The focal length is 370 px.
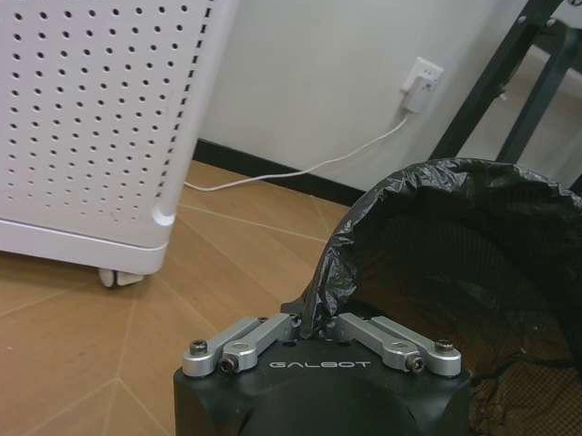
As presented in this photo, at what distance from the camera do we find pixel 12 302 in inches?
16.45

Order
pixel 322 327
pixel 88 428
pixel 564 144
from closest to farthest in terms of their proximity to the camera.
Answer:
pixel 322 327
pixel 88 428
pixel 564 144

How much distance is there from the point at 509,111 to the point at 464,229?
38.14 inches

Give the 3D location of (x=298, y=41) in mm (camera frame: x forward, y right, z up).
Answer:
(829, 18, 397)

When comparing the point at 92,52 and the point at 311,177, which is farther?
the point at 311,177

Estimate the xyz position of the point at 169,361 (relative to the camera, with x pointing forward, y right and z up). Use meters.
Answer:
(0.437, -0.146, -0.173)

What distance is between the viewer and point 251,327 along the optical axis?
0.178 metres

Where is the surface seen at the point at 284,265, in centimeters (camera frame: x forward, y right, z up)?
(70.5, -1.3, -9.2)

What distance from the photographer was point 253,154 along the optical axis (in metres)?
0.954

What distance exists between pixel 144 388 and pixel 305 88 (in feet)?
2.383

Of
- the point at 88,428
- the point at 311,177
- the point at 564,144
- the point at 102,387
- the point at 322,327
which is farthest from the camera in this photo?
the point at 564,144

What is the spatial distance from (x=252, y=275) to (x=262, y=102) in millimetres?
452

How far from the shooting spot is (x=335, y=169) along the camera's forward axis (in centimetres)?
101.9

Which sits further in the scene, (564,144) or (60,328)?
(564,144)

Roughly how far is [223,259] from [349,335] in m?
0.494

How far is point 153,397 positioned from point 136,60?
34.3 cm

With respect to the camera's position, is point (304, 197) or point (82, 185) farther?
point (304, 197)

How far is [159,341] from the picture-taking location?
0.454 metres

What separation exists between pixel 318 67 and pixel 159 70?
0.604 meters

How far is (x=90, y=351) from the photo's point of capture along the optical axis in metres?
0.407

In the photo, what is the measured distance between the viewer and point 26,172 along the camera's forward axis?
0.362m

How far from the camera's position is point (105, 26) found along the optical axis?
31.0cm

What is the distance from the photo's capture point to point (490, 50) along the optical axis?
0.918 metres
